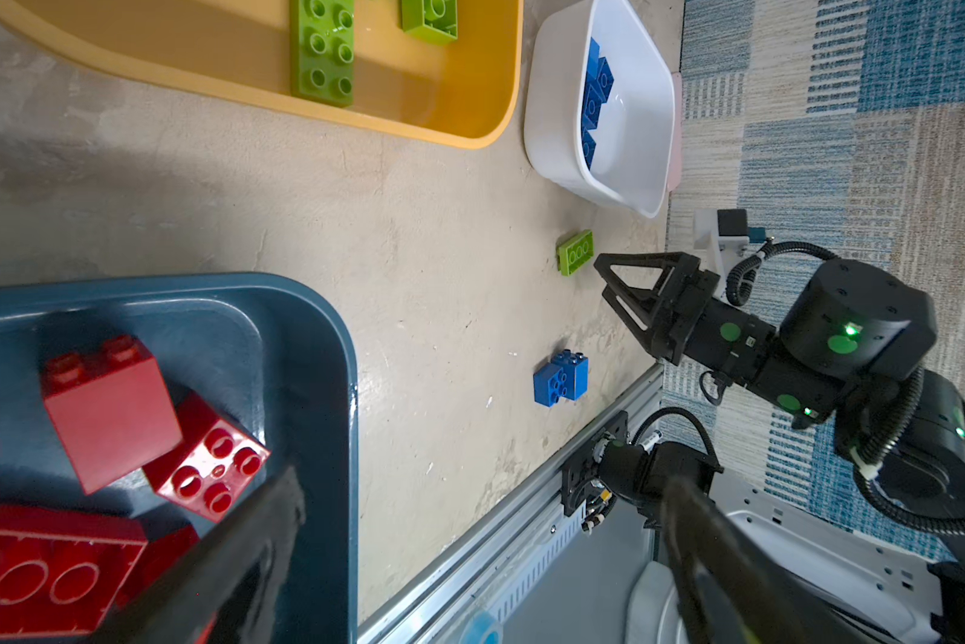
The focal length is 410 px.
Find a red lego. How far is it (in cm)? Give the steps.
Position in the image: (106, 397)
Endpoints: (88, 356), (138, 466)
Size in the image = sqrt((138 - 88)^2 + (466 - 356)^2) = 121 px
Physical size ≈ 4.3 cm
Depth = focal length * physical size / size in the image = 410 * 4.3 / 121 = 14.6 cm
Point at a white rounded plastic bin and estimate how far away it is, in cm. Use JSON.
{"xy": [626, 176], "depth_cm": 50.6}
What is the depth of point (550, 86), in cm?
34.9
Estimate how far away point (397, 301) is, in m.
0.277
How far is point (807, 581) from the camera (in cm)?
41.9
